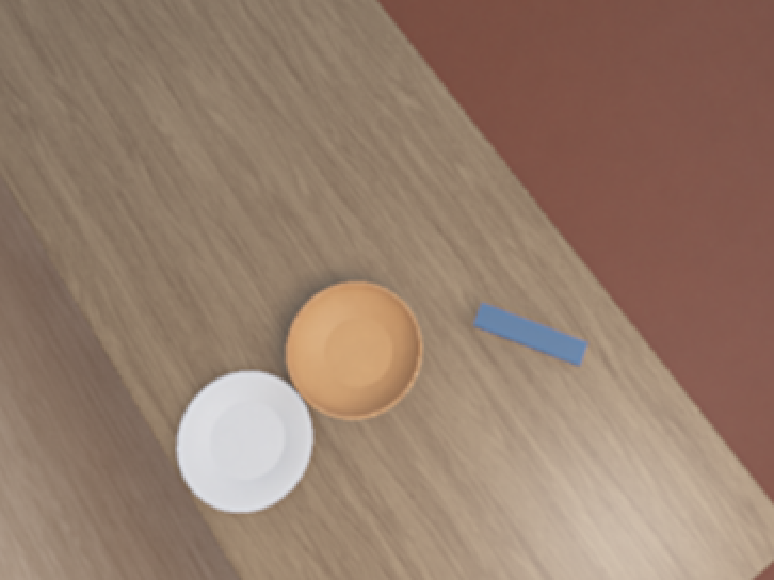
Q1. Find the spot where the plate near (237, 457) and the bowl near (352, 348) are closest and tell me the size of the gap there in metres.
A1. 0.016

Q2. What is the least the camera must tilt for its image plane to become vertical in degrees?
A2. 79

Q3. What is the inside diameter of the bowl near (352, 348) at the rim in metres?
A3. 0.168

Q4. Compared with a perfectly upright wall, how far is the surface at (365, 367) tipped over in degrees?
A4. 90

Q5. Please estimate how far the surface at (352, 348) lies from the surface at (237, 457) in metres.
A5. 0.200

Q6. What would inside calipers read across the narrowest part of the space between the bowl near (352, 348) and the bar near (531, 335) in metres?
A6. 0.074

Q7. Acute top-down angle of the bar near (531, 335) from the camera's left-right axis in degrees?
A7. 22

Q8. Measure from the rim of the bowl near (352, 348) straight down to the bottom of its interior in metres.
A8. 0.042

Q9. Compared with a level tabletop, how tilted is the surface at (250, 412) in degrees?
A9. 1

